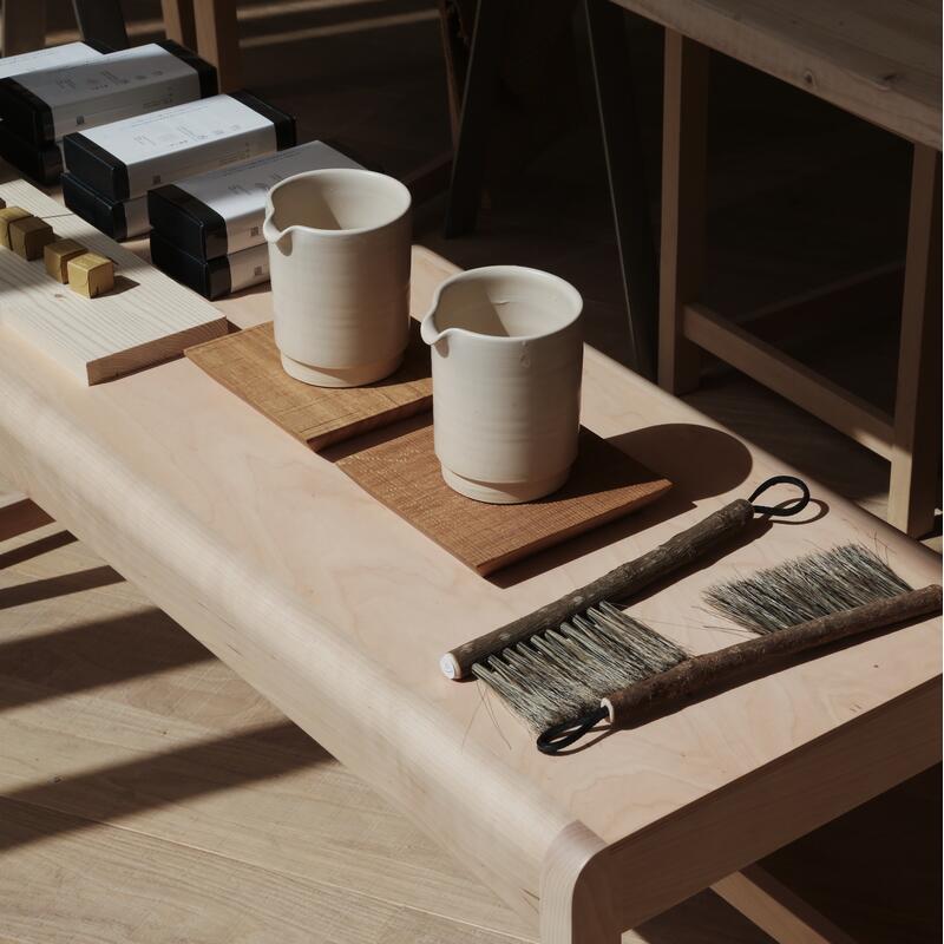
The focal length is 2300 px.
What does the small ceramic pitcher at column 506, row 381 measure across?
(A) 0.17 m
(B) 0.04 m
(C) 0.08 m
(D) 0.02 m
C
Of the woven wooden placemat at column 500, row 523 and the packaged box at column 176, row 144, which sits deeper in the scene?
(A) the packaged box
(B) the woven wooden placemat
A
